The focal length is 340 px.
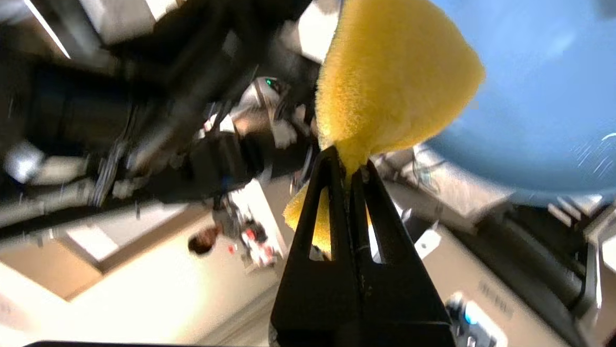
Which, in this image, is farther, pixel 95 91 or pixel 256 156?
pixel 256 156

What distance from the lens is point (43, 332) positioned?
276.7cm

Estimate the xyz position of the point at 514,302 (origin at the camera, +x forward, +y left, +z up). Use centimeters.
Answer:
(34.0, -21.2, -13.2)

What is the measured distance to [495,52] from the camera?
0.20 m

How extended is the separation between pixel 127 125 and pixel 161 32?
0.194ft

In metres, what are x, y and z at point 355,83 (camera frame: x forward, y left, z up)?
(0.113, -0.016, 0.030)

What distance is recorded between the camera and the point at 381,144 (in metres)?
0.12

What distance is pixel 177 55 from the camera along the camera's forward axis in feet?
0.65

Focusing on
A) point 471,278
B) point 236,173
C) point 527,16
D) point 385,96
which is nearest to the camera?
point 385,96

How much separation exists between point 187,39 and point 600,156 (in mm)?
234

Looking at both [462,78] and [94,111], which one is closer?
[462,78]

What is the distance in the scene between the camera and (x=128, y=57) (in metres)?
0.19

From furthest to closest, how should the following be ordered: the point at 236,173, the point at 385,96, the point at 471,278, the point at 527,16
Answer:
the point at 236,173, the point at 471,278, the point at 527,16, the point at 385,96

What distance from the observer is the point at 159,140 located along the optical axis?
231 millimetres

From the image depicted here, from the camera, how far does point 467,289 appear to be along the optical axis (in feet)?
1.11

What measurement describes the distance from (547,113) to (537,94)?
0.01 meters

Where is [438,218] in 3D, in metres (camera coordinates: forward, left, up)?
(0.403, -0.157, -0.053)

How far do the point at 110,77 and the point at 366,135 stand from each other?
15.7 centimetres

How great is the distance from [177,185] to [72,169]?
175 millimetres

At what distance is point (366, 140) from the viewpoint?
0.372 feet

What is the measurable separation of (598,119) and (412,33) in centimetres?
13.0

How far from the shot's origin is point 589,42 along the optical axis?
0.16 m

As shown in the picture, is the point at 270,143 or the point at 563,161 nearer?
the point at 563,161
